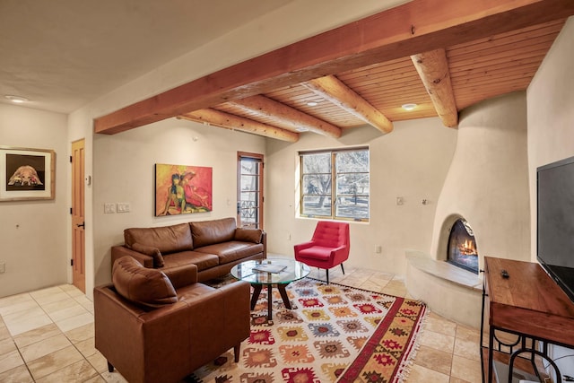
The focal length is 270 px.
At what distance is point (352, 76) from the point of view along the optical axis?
8.82 ft

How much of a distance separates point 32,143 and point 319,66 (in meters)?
4.24

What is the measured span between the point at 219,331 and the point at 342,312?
5.19 feet

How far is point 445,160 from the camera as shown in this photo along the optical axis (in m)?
4.07

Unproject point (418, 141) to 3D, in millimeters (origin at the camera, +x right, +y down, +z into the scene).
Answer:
(2059, -787, 4293)

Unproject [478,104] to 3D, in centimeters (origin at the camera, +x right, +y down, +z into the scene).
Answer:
(227, -103, 325)

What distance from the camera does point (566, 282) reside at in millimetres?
1375

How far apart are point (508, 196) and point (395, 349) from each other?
1.88 metres

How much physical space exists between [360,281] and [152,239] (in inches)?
121

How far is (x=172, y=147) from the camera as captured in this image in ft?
14.0

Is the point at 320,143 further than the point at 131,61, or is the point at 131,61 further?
the point at 320,143

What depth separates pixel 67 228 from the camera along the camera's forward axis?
4055mm

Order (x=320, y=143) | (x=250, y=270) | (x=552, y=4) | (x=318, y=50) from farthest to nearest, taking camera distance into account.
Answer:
(x=320, y=143)
(x=250, y=270)
(x=318, y=50)
(x=552, y=4)

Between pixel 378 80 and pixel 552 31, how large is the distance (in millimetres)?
1260

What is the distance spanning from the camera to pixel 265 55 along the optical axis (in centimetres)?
177

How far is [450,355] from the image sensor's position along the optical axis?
7.58 ft

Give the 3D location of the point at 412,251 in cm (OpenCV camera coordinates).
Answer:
(193, 93, 422)

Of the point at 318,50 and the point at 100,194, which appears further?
the point at 100,194

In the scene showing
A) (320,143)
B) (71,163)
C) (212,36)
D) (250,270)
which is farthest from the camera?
(320,143)

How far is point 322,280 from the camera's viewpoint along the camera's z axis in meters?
4.14

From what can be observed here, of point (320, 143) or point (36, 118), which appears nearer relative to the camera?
point (36, 118)

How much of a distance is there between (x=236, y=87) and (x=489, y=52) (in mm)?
1950

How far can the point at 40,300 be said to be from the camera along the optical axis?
3.52 m
